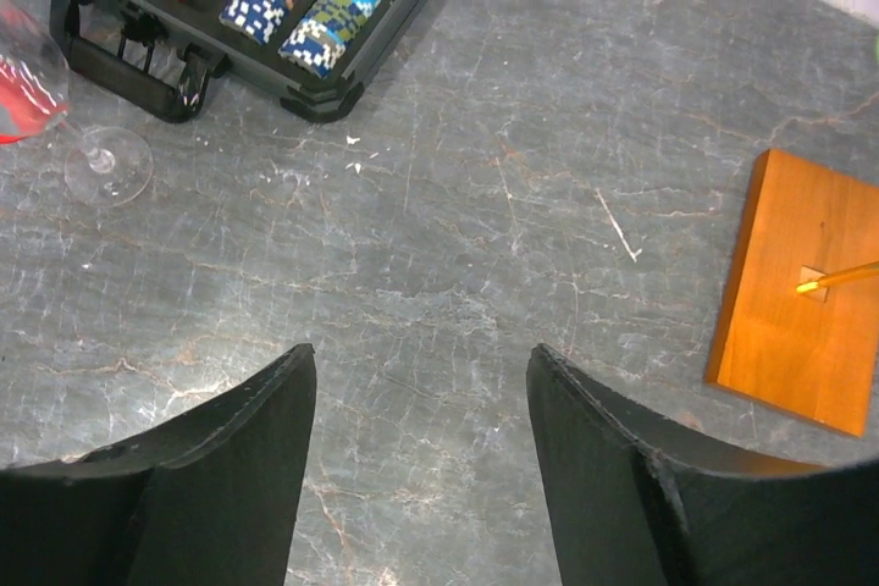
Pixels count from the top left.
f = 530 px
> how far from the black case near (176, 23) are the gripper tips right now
37.5 centimetres.
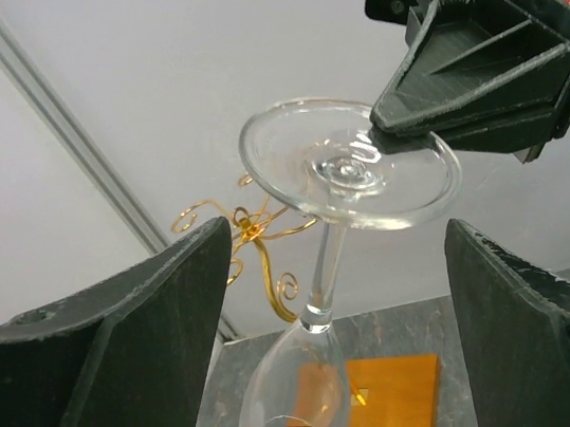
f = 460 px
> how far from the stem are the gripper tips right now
4.9 centimetres.
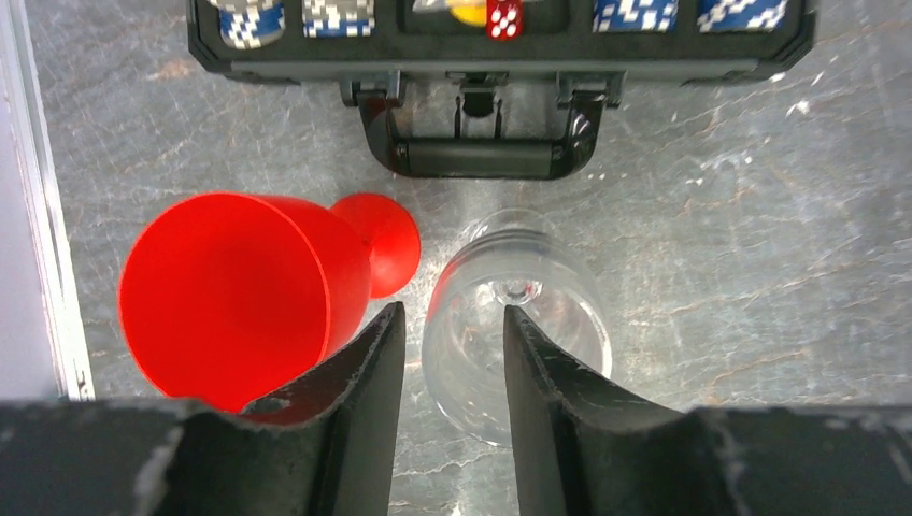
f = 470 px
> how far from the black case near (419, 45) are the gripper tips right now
16.7 centimetres.
